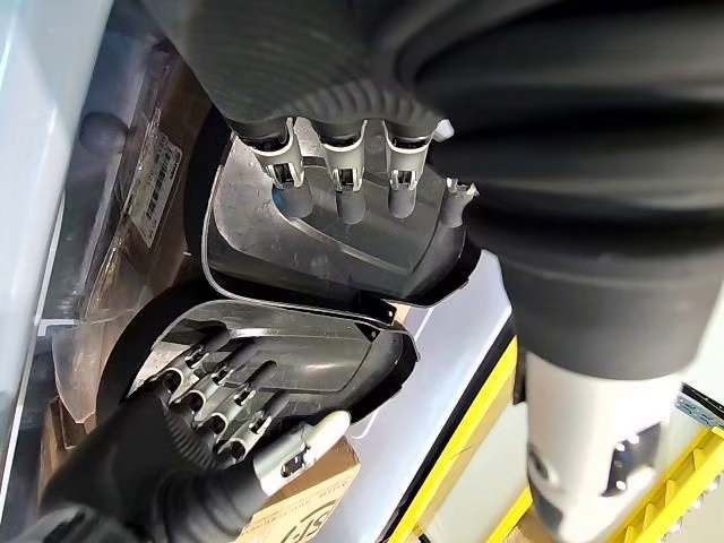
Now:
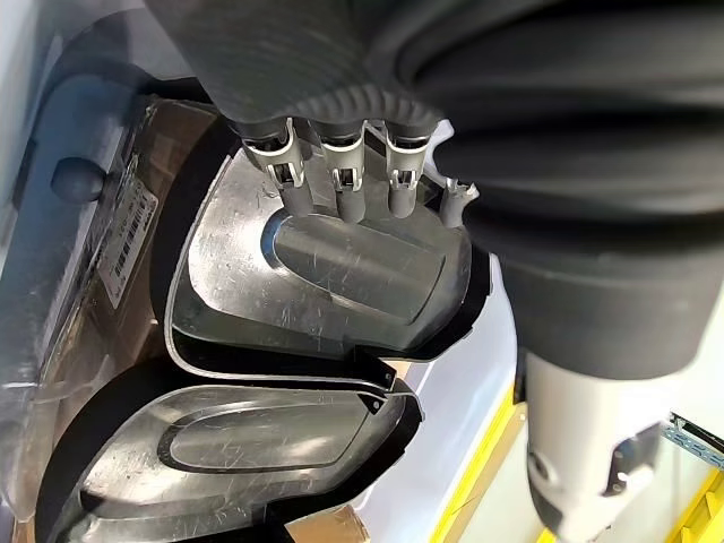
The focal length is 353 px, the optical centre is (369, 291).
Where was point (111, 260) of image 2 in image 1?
[142, 206]
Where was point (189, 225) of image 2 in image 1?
[212, 173]
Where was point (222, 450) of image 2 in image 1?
[244, 369]
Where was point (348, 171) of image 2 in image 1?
on the gripper
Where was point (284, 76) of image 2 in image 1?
on the gripper
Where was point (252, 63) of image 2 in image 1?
on the gripper
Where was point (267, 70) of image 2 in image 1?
on the gripper
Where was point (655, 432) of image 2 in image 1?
on the gripper
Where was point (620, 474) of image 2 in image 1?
on the gripper
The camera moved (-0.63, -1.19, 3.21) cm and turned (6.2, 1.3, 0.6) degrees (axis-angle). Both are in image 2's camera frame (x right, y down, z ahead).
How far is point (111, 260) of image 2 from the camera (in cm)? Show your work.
Match in image 1: (142, 206)
Lens distortion: small
With the camera's turn undone = (142, 206) rotated by (-6.2, -1.3, -0.6) degrees = (134, 247)
Disparity in x = 134 - 111 = 23 px
Pixels from centre = 134 - 369 = -235 px
Depth = (focal length · move right - pixels from centre · move ahead) / disparity = (353 · (-0.63) - (-235) · 3.21) / 23 = (-222.39 - (-754.35)) / 23 = 531.96 / 23 = 23.1 cm
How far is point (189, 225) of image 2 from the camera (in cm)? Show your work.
Match in image 1: (212, 173)
Lens distortion: small
With the camera's turn undone = (212, 173) rotated by (-6.2, -1.3, -0.6) degrees = (206, 215)
Disparity in x = 206 - 189 = 17 px
Pixels from centre = 206 - 369 = -163 px
Depth = (focal length · move right - pixels from centre · move ahead) / disparity = (353 · (-0.63) - (-163) · 3.21) / 17 = (-222.39 - (-523.23)) / 17 = 300.84 / 17 = 17.7 cm
